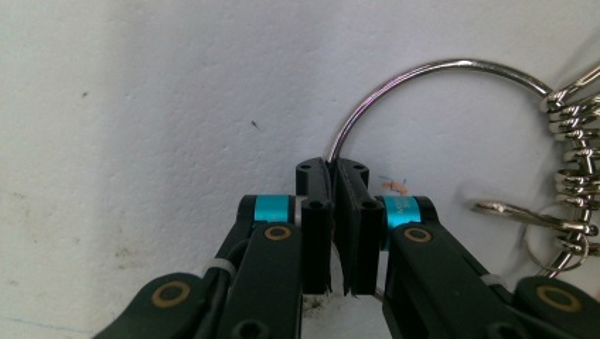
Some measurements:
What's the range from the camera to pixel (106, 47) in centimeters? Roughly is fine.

roughly 10 centimetres

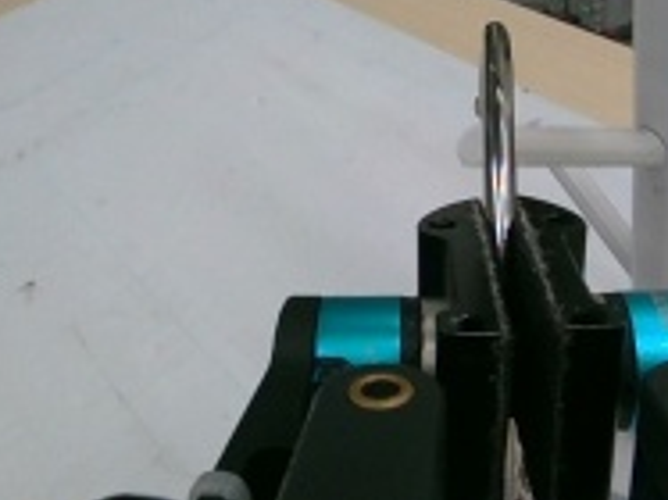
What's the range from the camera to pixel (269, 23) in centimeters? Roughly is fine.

roughly 51 centimetres

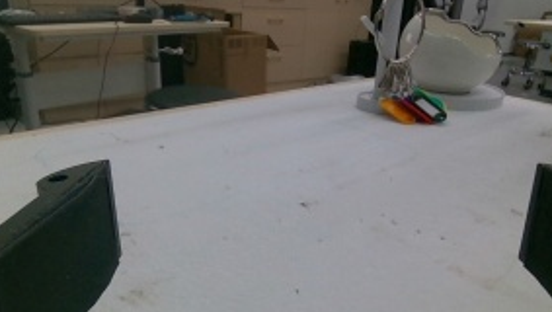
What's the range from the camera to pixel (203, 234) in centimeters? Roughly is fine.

roughly 25 centimetres

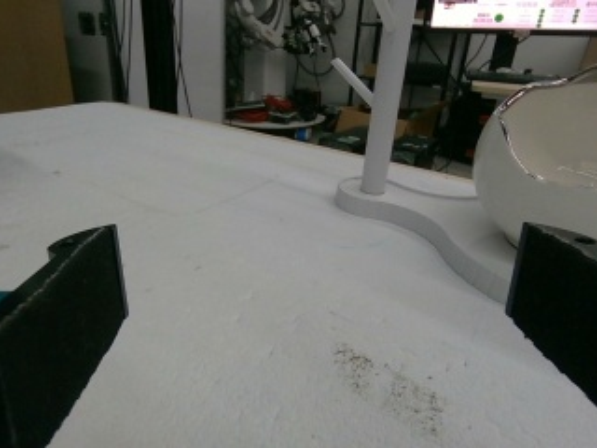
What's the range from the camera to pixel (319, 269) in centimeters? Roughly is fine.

roughly 25 centimetres

